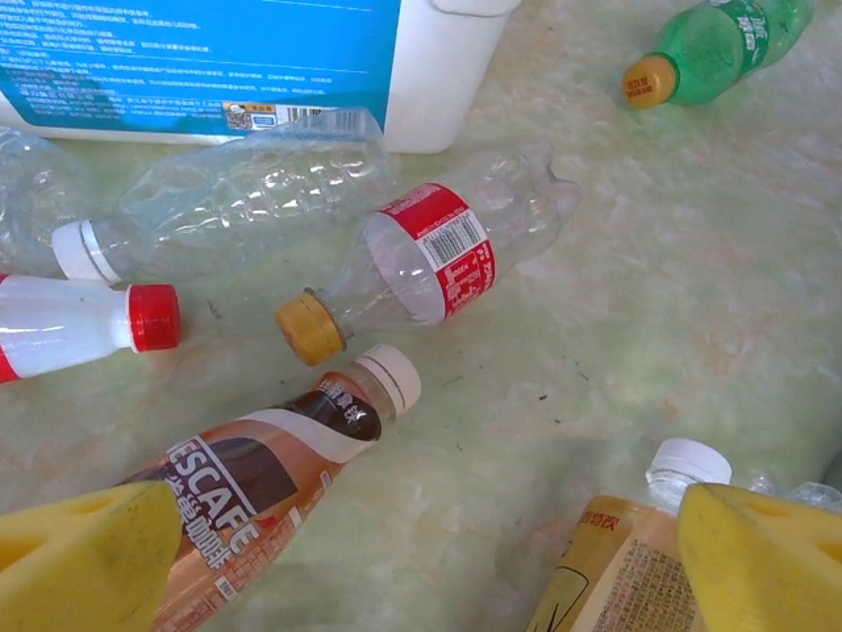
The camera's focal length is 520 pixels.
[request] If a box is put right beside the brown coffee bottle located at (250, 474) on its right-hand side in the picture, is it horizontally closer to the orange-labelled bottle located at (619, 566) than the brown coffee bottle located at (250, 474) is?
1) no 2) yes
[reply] 2)
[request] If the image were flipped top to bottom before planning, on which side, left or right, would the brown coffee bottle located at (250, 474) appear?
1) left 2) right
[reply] 1)
